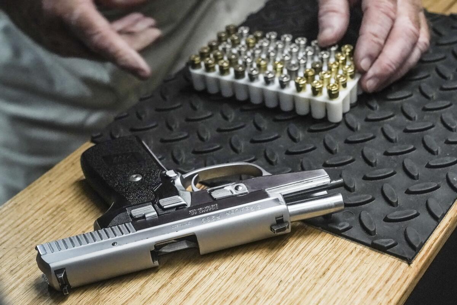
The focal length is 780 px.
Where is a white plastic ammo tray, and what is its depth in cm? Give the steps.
Pixel: (277, 73)
Opposite edges: (191, 56), (357, 86)
Apparent span = √((357 - 191)² + (86 - 56)²) = 169 px
Real span ≈ 12.8 cm
Depth = focal length × real span / apparent span = 780 × 12.8 / 169 = 59.1 cm
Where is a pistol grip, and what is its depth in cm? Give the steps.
Pixel: (123, 176)
Opposite edges: (86, 150), (157, 199)
Apparent span = √((157 - 86)² + (199 - 150)²) = 86 px
Real span ≈ 5.6 cm
Depth = focal length × real span / apparent span = 780 × 5.6 / 86 = 50.8 cm
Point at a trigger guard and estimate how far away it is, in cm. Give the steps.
Pixel: (220, 172)
Opposite edges: (181, 179), (270, 174)
Apparent span = √((270 - 181)² + (179 - 174)²) = 89 px
Real span ≈ 5.9 cm
Depth = focal length × real span / apparent span = 780 × 5.9 / 89 = 51.7 cm
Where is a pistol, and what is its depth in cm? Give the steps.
Pixel: (177, 211)
Opposite edges: (35, 248), (342, 181)
Apparent span = √((342 - 35)² + (248 - 181)²) = 314 px
Real span ≈ 18.9 cm
Depth = focal length × real span / apparent span = 780 × 18.9 / 314 = 46.9 cm
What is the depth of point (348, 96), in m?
0.567
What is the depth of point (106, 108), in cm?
64.3
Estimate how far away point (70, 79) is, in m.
0.608
